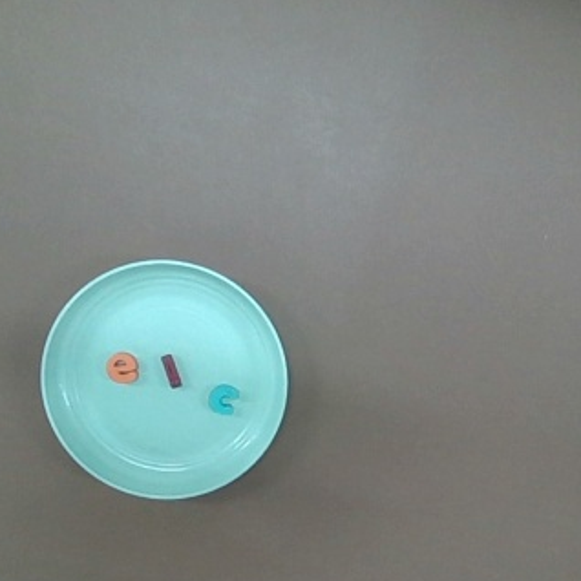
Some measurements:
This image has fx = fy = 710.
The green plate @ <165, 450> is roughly 7.8 inches across.
